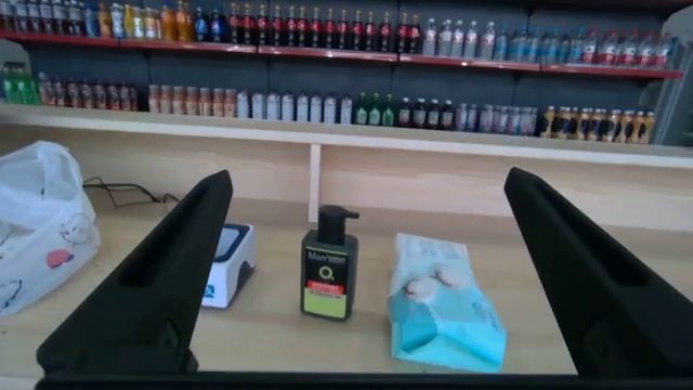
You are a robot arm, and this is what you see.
Query: What's the grasp width for the tissue pack (mm)? Just the number.
Result: 106
Query: For my lab report, what is the width of the bottle at pixel <328, 245> (mm)? Just the number.
Result: 57
Query: Give me the depth of the tissue pack. I need it in mm. Just the number.
Result: 326
